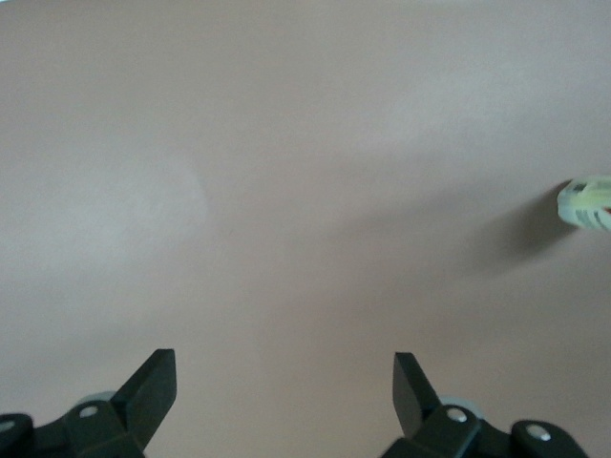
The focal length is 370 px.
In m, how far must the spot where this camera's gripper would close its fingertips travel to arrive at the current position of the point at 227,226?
0.352

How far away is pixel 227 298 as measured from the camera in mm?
506

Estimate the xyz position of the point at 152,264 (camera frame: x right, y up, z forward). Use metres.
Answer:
(-0.208, -0.042, 0.491)

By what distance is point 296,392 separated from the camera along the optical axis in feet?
1.745

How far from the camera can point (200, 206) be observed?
48.8 cm

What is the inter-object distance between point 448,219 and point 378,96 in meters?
0.196

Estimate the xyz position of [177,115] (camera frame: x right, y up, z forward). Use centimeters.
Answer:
(-16.8, 15.0, 47.2)

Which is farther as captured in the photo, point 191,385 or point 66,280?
point 191,385

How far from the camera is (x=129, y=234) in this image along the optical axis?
1.585 ft

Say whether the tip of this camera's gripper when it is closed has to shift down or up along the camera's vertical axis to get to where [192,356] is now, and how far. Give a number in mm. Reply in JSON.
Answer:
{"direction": "down", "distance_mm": 109}

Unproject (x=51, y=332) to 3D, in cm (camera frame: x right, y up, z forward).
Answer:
(-34.3, -13.2, 48.8)

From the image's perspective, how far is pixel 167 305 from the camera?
1.637ft

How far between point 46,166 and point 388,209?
0.447m

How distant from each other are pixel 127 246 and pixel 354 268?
1.005 feet

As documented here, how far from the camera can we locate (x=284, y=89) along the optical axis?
18.90 inches

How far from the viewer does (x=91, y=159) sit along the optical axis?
0.468 meters

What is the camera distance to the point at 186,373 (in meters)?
0.513

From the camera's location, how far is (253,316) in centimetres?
51.2

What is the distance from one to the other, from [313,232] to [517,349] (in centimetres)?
36.3

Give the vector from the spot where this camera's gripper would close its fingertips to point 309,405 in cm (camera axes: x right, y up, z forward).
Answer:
(1.2, -18.8, 37.2)

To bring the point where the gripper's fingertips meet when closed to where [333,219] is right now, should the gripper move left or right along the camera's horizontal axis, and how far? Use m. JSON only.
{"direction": "right", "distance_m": 0.045}

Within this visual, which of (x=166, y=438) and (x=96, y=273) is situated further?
(x=166, y=438)

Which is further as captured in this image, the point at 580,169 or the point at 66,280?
the point at 580,169

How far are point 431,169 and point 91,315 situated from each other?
503 mm

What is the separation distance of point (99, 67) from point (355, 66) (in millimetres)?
323
